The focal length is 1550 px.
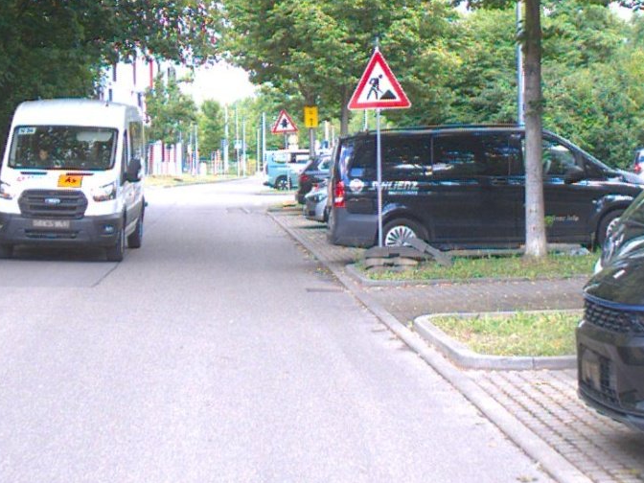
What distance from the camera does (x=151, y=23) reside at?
3548cm

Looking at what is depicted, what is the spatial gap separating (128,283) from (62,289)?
1091mm

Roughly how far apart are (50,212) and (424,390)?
1409cm

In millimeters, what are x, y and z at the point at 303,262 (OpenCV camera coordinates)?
(-289, 301, 23677)

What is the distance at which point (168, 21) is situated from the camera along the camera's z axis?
37.4 m

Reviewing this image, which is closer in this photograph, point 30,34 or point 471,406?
point 471,406

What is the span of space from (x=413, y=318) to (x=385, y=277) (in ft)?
13.6

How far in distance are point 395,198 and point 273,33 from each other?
2711 centimetres

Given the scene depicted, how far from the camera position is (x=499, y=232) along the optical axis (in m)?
22.5

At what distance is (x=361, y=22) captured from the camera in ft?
155

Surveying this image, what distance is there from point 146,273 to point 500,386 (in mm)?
11224

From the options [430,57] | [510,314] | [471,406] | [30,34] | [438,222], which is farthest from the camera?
[430,57]

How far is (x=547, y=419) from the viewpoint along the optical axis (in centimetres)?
920

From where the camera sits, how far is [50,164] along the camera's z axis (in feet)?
78.9

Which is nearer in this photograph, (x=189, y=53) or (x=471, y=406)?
(x=471, y=406)

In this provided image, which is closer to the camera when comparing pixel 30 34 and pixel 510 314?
pixel 510 314

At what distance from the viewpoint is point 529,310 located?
14.5 metres

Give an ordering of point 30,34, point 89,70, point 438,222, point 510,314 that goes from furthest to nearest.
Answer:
1. point 89,70
2. point 30,34
3. point 438,222
4. point 510,314

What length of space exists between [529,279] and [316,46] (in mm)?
27860

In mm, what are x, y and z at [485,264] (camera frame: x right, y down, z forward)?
(2105, 270, 20110)

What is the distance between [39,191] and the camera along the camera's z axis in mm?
23471

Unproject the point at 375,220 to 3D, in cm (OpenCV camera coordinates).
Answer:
(76, -29, 2246)

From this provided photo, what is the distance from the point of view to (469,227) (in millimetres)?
22492
